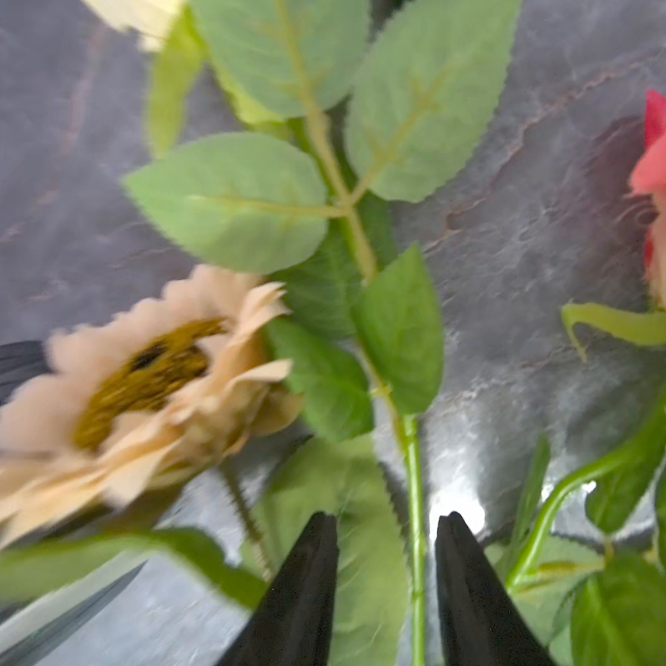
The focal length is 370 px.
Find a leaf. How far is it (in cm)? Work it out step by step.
Pixel: (429, 81)
Endpoints: (356, 78), (494, 108)
Size in pixels = sqrt((494 - 356)**2 + (108 - 78)**2) = 141 px
Physical size ~ 3.3 cm
Distance = focal length * physical size / size in pixels = 370 * 3.3 / 141 = 8.7 cm
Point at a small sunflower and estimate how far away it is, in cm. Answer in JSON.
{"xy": [159, 392], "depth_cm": 9.6}
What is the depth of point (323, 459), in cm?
13.8
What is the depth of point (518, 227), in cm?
10.9
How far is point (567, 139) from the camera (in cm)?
10.2
